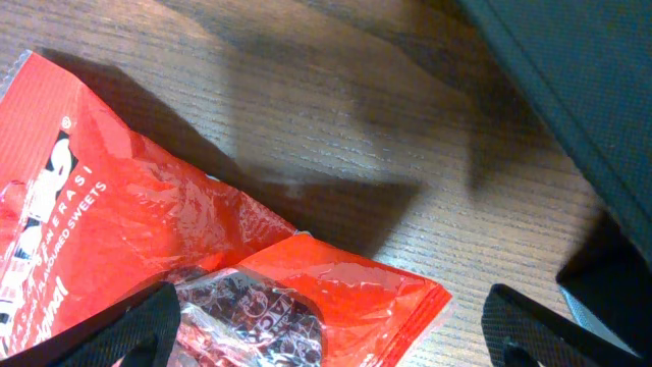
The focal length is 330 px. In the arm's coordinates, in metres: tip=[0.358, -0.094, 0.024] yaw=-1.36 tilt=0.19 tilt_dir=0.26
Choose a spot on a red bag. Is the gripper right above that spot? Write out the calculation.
Red bag: at (116, 215)
Going straight down, the gripper lands at: (324, 299)
Offset right in the picture: about -0.064 m
Offset up in the picture: about 0.021 m
Picture right, in the arm's axes = (cos(yaw), sin(yaw)) = (cos(-1.36), sin(-1.36)) = (0.209, -0.978)
Picture up, in the arm's axes = (-sin(yaw), cos(yaw)) = (0.978, 0.209)
Move = offset right * picture right + offset up * picture up = -0.064 * (0.209, -0.978) + 0.021 * (0.978, 0.209) = (0.007, 0.067) m
New position = tip + move = (0.358, -0.094) + (0.007, 0.067) = (0.365, -0.027) m
Length of the move = sqrt(0.007^2 + 0.067^2) = 0.067 m
Lined up (within 0.02 m)? 0.067 >= 0.02, so no
